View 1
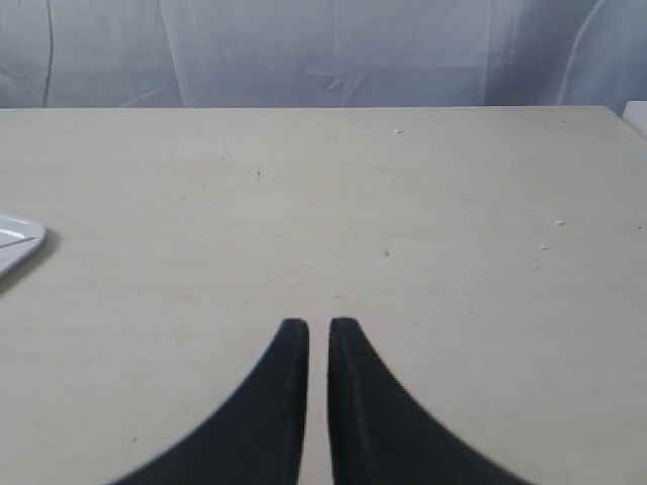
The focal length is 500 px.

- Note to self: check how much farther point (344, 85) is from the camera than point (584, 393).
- 19.0 inches
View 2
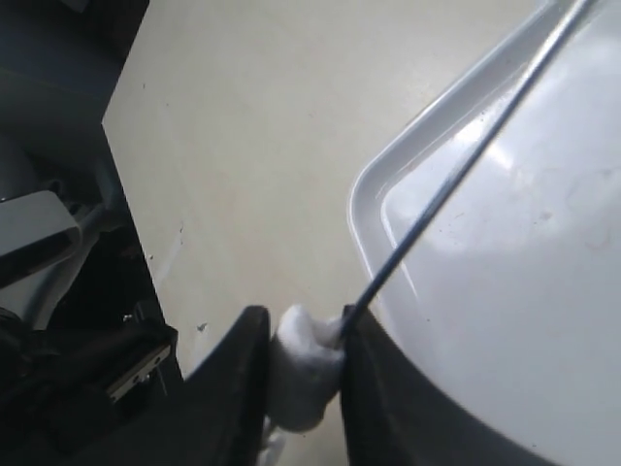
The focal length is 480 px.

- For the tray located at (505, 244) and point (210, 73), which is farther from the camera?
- Point (210, 73)
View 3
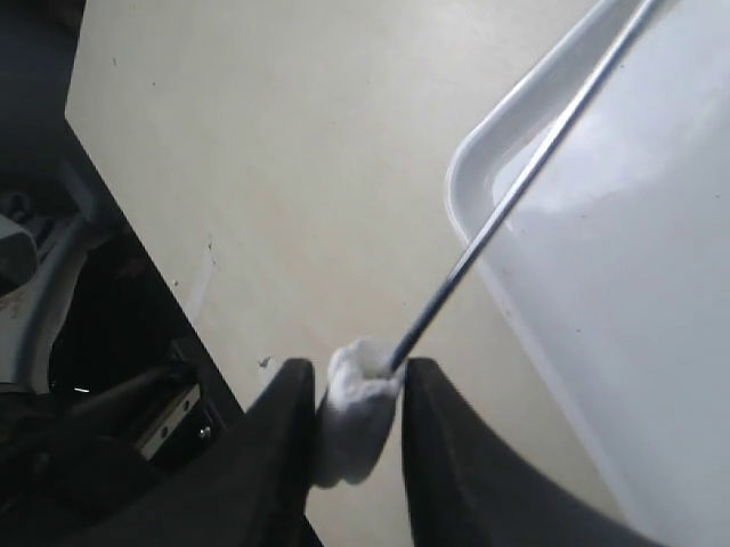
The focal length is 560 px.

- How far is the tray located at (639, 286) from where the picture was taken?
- 8.1 inches
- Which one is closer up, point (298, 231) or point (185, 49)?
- Point (298, 231)
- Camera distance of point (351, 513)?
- 12.7 inches
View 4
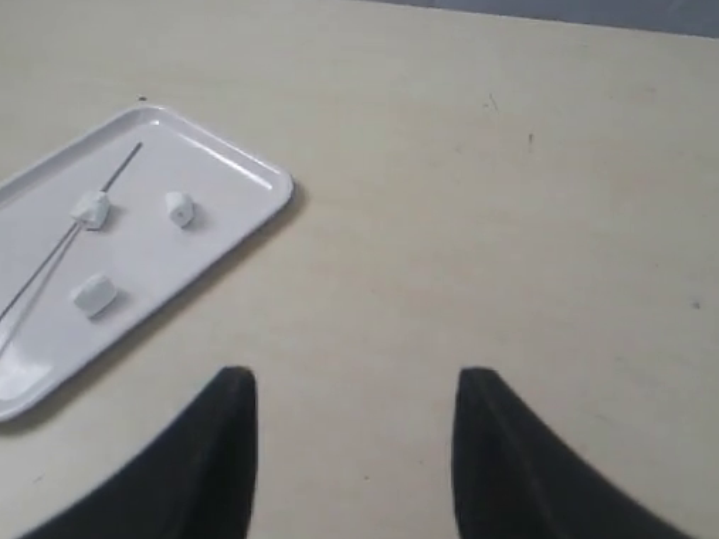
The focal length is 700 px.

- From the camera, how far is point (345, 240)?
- 19.7 inches
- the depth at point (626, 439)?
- 15.2 inches
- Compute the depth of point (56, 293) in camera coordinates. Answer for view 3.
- 41.6 inches
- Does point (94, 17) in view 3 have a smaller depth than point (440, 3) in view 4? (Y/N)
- Y
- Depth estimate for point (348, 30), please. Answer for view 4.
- 27.2 inches
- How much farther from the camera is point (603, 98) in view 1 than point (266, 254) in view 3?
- 15.7 inches
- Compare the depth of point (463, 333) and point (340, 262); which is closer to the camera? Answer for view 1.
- Point (463, 333)
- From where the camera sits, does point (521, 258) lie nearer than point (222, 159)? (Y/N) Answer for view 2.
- Y
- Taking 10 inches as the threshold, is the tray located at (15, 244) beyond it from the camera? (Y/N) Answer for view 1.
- Y
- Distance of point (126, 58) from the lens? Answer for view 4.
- 26.9 inches
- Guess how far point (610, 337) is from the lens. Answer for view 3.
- 8.4 inches
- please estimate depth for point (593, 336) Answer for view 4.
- 17.0 inches
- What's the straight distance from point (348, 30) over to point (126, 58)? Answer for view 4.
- 8.7 inches
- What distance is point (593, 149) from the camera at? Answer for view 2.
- 7.6 inches
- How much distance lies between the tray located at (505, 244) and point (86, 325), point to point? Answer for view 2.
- 41.5 inches
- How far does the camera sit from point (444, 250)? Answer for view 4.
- 19.2 inches
